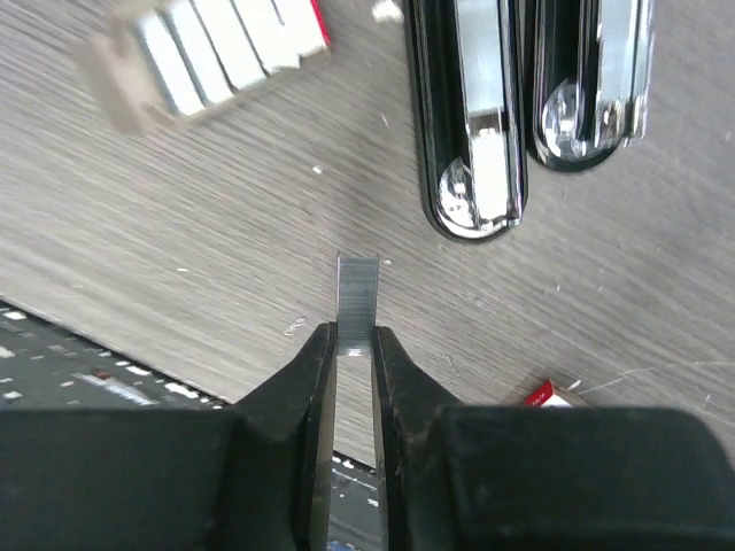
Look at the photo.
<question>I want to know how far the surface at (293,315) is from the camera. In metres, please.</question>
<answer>0.211 metres</answer>
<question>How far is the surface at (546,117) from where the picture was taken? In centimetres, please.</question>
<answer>16.3 centimetres</answer>
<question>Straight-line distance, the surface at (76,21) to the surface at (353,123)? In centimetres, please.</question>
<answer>11.0 centimetres</answer>
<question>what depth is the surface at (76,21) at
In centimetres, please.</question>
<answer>16.8 centimetres</answer>
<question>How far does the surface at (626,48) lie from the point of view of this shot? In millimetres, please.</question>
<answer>135 millimetres</answer>
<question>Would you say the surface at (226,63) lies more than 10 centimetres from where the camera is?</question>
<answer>yes</answer>
